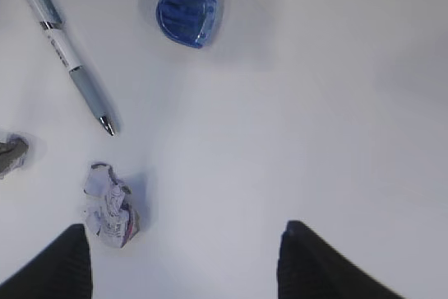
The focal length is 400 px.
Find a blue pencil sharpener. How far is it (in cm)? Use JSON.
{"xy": [186, 11], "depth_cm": 28.4}
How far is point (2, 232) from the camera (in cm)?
32.4
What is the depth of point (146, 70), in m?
0.30
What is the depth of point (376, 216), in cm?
31.3
